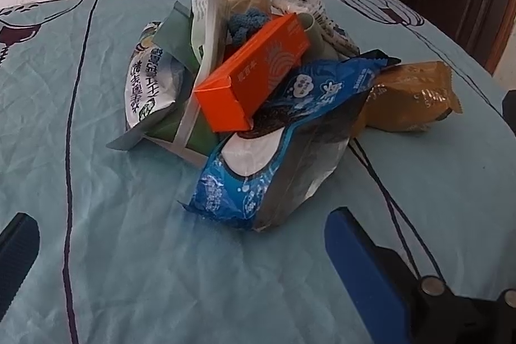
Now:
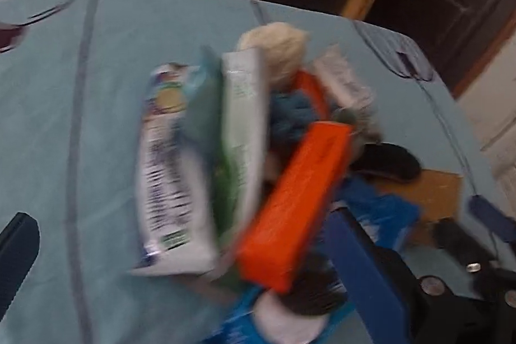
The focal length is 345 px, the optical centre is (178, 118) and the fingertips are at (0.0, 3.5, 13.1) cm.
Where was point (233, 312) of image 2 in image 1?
[206, 166]
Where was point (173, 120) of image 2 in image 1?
[153, 49]
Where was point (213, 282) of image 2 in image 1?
[187, 145]
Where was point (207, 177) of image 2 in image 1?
[181, 77]
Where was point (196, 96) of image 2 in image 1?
[167, 26]
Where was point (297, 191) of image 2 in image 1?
[244, 50]
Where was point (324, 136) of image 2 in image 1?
[271, 24]
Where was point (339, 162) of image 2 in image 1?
[284, 33]
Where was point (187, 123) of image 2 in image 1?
[163, 47]
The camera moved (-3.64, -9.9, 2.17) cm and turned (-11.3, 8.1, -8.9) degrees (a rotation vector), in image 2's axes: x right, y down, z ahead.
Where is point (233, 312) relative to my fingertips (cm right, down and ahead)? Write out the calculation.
Match in image 1: (206, 166)
Lens distortion: too large to triangulate
Depth by eye ≈ 14.1 cm
Right of the camera ≈ 2.5 cm
Down from the camera ≈ 9.1 cm
Offset = (right, down, depth) - fingertips = (2.5, 9.1, 14.1) - (0.0, 3.5, 13.1) = (2.5, 5.6, 1.0) cm
Is that point where the fingertips would close? no
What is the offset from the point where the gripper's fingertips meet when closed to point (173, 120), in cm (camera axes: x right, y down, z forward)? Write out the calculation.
Match in image 1: (153, 49)
Lens distortion: small
With the camera's turn undone = (153, 49) rotated by (11.3, -8.1, 8.9) degrees = (118, -35)
Disparity in y = -35 - 120 = -155 px
Pixels from centre = -35 - 118 = -153 px
Depth = (focal length * move down - pixels from centre * move ahead) / disparity = (345 * (-9.9) - (-153) * 2.17) / (-155) = (-3415.5 - (-332.01)) / (-155) = -3083.49 / (-155) = 19.9 cm
Right of the camera = (x - centre x) * depth / focal length = (173 - 178) * 19.9 / 345 = -0.3 cm
Down from the camera = (y - centre y) * depth / focal length = (120 - 118) * 19.9 / 345 = 0.1 cm
Offset = (right, down, depth) - fingertips = (-0.3, 0.1, 19.9) - (0.0, 3.5, 13.1) = (-0.3, -3.4, 6.8) cm
Is that point where the fingertips would close? no
